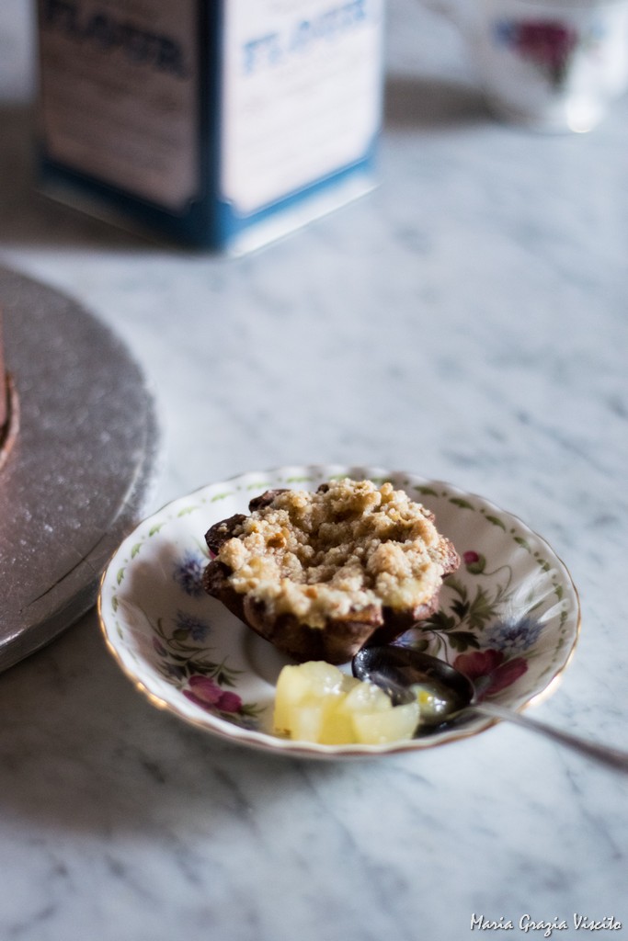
Compute the norm of the vector from the floral porcelain saucer at column 241, row 668 to the crumble topped tart at column 329, row 566. In millimetres, please. 41 millimeters.
If you measured the longest edge of the floral porcelain saucer and of the crumble topped tart, which would be greater? The floral porcelain saucer.
How far away from the viewer does the crumble topped tart sit? In millimetres, please. 515 millimeters.
